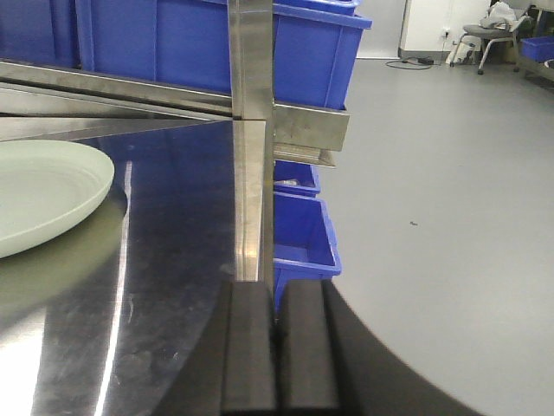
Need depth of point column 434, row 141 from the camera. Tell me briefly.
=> I'd estimate 2.8 meters.
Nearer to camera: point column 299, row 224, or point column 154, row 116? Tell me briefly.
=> Pretty sure it's point column 154, row 116.
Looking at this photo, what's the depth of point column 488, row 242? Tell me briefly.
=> Roughly 1.7 meters.
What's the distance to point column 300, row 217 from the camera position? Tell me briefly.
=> About 1.5 meters from the camera.
